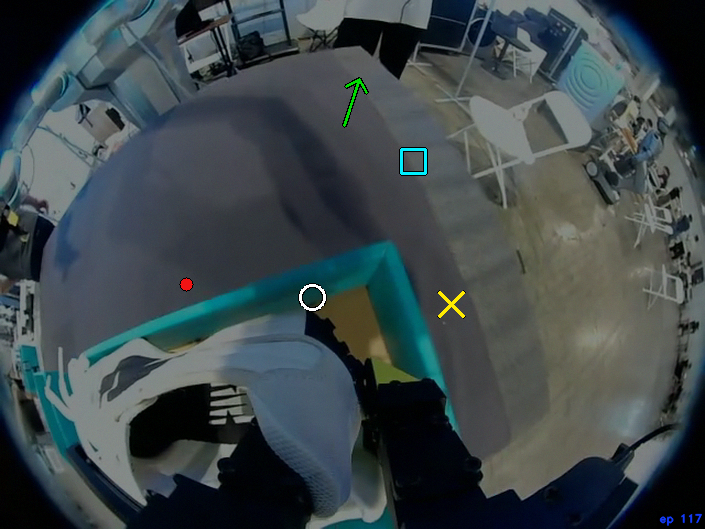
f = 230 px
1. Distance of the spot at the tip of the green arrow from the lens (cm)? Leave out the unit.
39.1
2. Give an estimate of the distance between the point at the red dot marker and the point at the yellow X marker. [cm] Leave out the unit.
37.6
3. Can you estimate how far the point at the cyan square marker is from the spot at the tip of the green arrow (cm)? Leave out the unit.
26.9
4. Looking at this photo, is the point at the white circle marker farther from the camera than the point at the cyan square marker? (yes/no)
No.
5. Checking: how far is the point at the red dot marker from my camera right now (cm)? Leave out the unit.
28.4
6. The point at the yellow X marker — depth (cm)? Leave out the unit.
28.3
